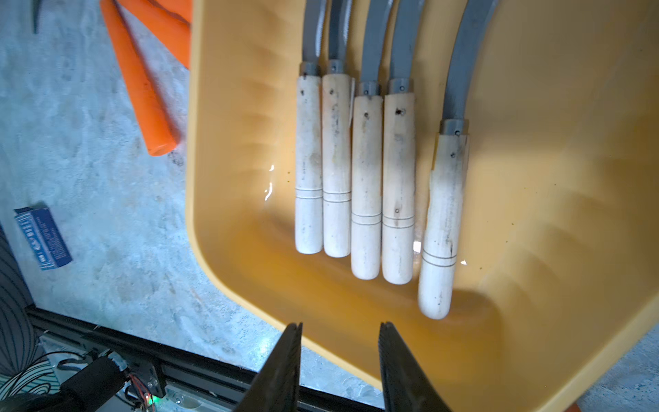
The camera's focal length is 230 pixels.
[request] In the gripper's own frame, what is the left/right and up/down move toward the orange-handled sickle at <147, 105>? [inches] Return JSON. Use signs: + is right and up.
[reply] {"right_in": -7.5, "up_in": 2.6}
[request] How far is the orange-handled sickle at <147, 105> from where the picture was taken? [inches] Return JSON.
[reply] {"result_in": 9.0}
